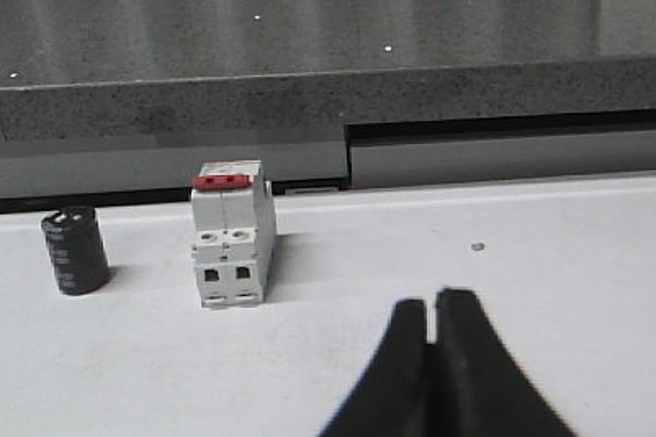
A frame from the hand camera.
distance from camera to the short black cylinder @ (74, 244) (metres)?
The distance from the camera to the short black cylinder @ (74, 244) is 0.472 metres.

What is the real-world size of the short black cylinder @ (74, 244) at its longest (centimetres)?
End to end, the short black cylinder @ (74, 244) spans about 5.2 centimetres.

